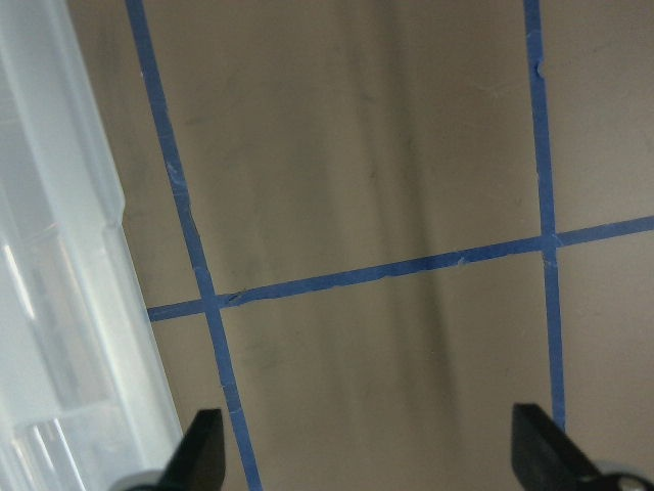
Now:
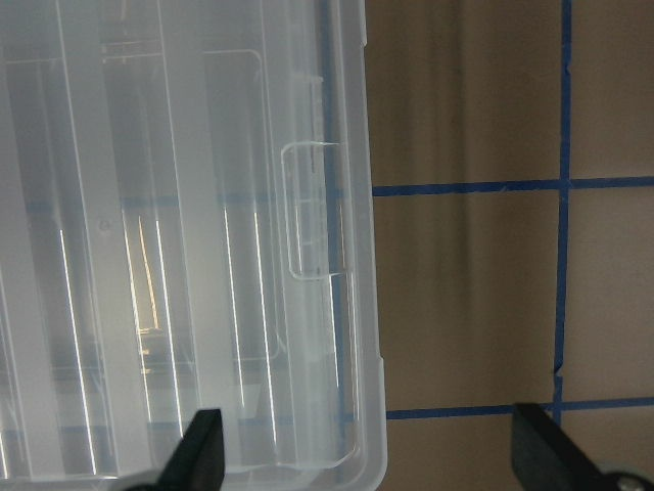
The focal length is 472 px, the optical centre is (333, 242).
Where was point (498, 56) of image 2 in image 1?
[429, 68]
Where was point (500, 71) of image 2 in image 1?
[435, 89]
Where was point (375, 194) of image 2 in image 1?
[275, 296]
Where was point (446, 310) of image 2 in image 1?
[400, 431]
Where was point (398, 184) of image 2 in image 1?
[305, 277]
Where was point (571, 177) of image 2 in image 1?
[559, 230]
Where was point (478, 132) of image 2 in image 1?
[414, 186]
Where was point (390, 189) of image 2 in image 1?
[296, 285]
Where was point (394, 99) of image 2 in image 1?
[280, 156]
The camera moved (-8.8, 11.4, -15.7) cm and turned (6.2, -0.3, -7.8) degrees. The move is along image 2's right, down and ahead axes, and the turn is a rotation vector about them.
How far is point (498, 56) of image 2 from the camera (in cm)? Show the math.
Same point in image 1: (429, 68)
Lens distortion: small
Without the rotation = (429, 68) rotated by (-6.2, 0.3, 7.8) degrees = (447, 138)
Parallax in y = 138 − 56 = 82 px
Pixels from centre = 138 − 242 = -104 px
Depth = (focal length × move down − pixels from centre × move ahead) ÷ parallax = (472 × 11.4 − (-104) × (-15.7)) ÷ 82 = (5380.8 − 1632.8) ÷ 82 = 3748 ÷ 82 = 45.7 cm
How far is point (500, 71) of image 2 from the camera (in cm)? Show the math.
Same point in image 1: (435, 89)
Lens distortion: small
Without the rotation = (435, 89) rotated by (-6.2, 0.3, 7.8) degrees = (451, 158)
Parallax in y = 158 − 71 = 87 px
Pixels from centre = 158 − 242 = -84 px
Depth = (focal length × move down − pixels from centre × move ahead) ÷ parallax = (472 × 11.4 − (-84) × (-15.7)) ÷ 87 = (5380.8 − 1318.8) ÷ 87 = 4062 ÷ 87 = 46.7 cm
